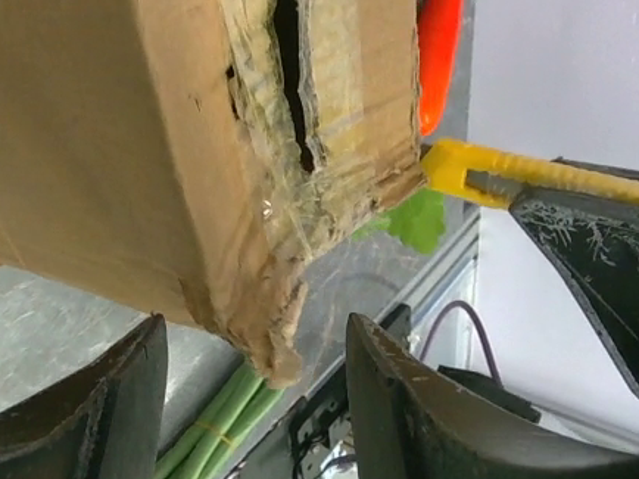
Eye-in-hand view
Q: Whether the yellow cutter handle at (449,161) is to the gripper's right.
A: Yes.
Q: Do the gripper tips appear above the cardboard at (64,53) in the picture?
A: No.
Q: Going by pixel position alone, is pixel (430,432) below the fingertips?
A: Yes.
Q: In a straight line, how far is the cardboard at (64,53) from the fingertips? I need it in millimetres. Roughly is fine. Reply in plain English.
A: That's about 79 mm.
